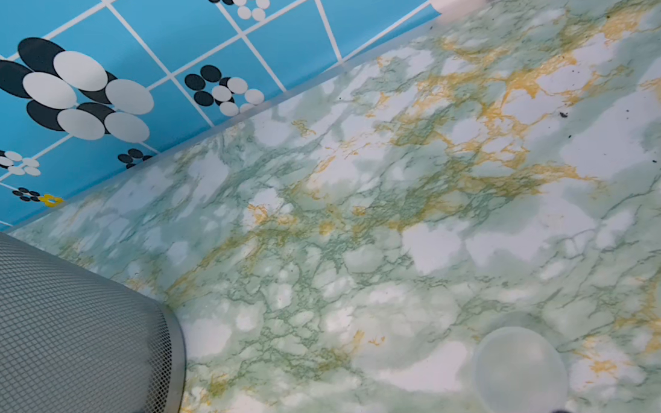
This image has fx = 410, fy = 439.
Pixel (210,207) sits 0.458 meters from the camera.
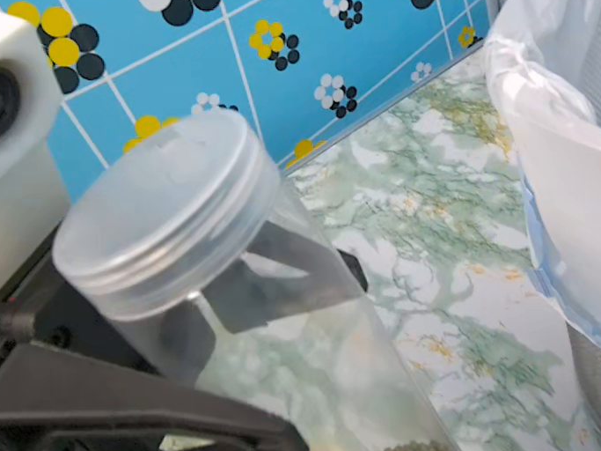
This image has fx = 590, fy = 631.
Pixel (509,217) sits 0.555 meters from the camera.
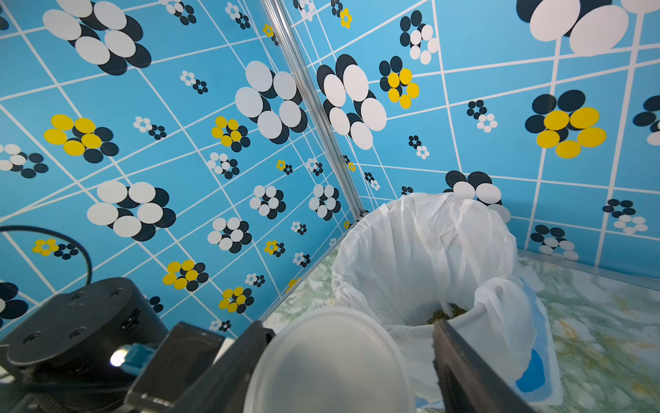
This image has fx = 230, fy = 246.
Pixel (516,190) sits 0.519 meters from the camera.
